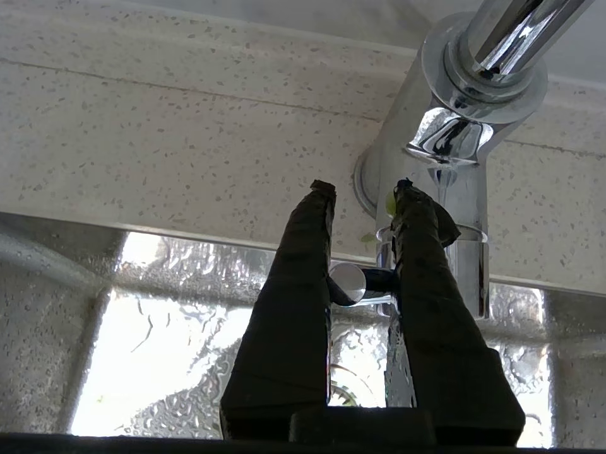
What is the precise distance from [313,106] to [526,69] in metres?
0.13

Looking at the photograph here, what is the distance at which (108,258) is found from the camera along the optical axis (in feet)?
0.98

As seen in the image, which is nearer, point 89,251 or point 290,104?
point 290,104

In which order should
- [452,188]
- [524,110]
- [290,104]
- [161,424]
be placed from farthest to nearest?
[161,424]
[290,104]
[452,188]
[524,110]

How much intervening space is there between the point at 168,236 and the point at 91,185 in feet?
0.16

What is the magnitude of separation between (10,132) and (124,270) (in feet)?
0.45

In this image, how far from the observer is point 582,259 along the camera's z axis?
0.23m

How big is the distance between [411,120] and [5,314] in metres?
0.29

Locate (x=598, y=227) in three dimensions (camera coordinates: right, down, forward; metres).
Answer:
(0.172, 0.001, 0.233)

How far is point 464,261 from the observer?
149 millimetres

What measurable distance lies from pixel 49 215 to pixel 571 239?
28.8 cm

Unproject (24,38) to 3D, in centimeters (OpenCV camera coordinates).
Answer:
(-14.5, -9.9, 22.1)

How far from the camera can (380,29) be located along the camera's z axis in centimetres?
19.7

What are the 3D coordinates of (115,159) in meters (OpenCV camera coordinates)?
(-0.102, -0.037, 0.229)

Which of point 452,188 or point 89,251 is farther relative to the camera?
point 89,251

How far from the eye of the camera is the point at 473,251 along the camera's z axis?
150 millimetres

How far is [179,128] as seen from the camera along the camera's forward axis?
9.28 inches

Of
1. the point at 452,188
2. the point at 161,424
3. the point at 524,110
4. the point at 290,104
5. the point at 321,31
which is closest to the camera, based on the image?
the point at 524,110

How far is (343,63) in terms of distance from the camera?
0.21 meters

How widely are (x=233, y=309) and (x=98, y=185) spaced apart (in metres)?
0.21

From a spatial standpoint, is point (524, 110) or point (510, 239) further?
point (510, 239)

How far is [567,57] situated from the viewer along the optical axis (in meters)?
0.20

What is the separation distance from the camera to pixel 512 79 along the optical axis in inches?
5.07
